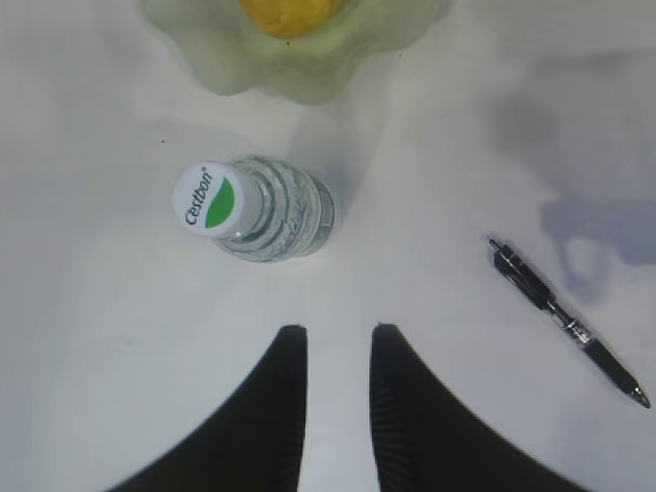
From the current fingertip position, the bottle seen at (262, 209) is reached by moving 3.2 cm to the left, 0.1 cm up and 11.0 cm forward.
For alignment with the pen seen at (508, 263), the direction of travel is right.
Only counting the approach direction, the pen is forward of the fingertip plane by 21.2 cm.
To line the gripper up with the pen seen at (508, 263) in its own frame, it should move 11.9 cm to the right and 7.2 cm down.
